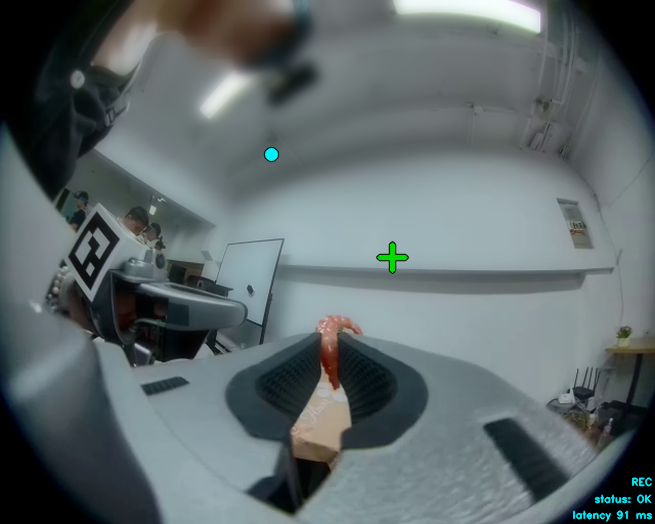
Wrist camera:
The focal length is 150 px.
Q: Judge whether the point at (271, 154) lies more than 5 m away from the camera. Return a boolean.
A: false
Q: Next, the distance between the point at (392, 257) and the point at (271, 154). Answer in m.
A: 2.25 m
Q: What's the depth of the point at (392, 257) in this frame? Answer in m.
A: 1.16 m
